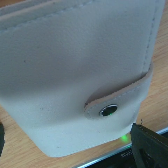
<question>I need the distance from the fingertips to the card holder at (60, 77). Use millimetres. Answer in JSON.</question>
<answer>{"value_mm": 52}</answer>
